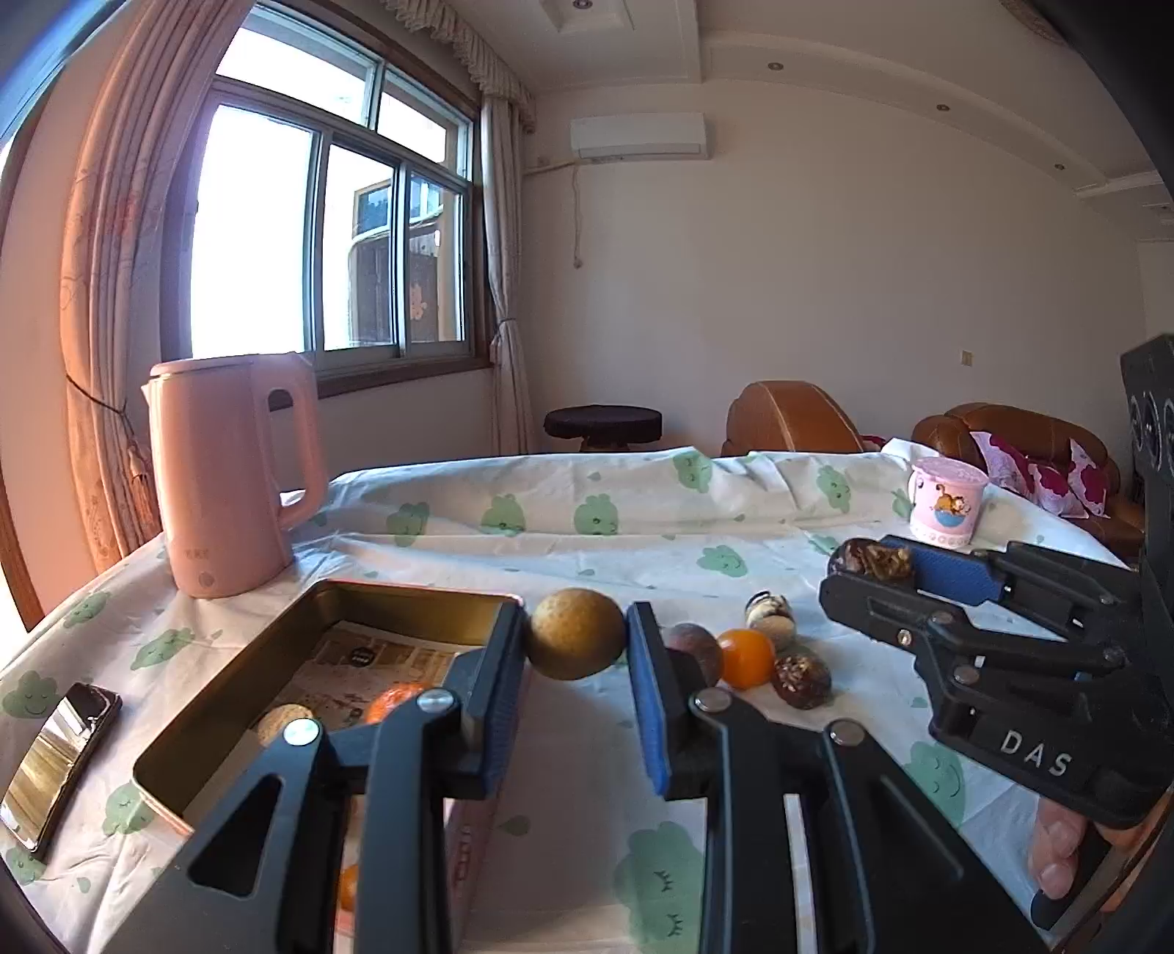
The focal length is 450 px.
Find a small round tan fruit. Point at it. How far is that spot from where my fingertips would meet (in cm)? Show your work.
Where the fingertips would meet: at (573, 618), depth ≈ 13.1 cm
Small round tan fruit: at (577, 637), depth ≈ 10.7 cm
Ahead = object depth - fingertip depth = 10.7 - 13.1 = -2.4 cm
Right of the fingertips ≈ 0.1 cm
Down from the fingertips ≈ -0.2 cm
Distance = √(ahead² + right² + down²) = √((-2.4)² + 0.1² + (-0.2)²) = 2.4 cm
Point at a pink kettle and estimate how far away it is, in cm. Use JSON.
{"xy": [226, 521], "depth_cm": 31.2}
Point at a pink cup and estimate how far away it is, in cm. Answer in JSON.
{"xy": [943, 488], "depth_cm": 36.3}
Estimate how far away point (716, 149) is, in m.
1.931
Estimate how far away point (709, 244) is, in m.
2.171
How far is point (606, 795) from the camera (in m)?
0.172
